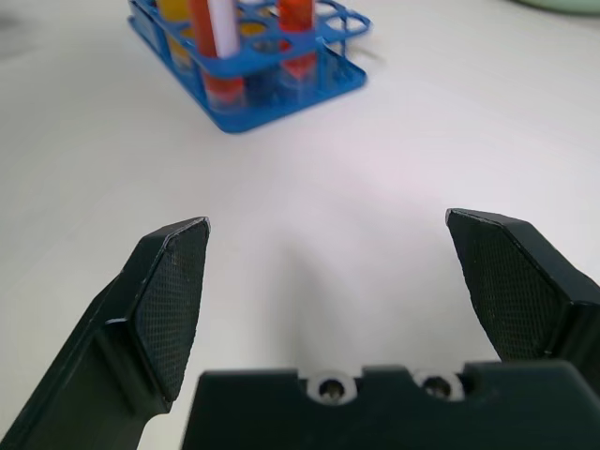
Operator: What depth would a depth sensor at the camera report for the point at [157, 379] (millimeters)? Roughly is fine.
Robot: 67
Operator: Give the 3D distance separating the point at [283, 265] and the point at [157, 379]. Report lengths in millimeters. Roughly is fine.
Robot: 106
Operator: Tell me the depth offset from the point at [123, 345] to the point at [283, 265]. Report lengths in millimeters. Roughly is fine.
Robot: 109
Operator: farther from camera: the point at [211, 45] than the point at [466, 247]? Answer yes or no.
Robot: yes
